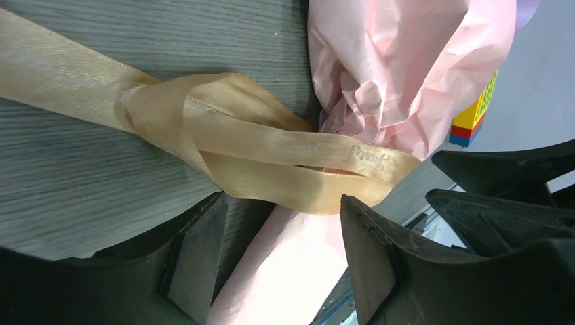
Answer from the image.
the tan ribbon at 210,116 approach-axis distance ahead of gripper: 16 millimeters
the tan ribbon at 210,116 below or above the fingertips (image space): Above
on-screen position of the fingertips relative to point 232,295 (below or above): Above
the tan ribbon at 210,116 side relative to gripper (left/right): Left
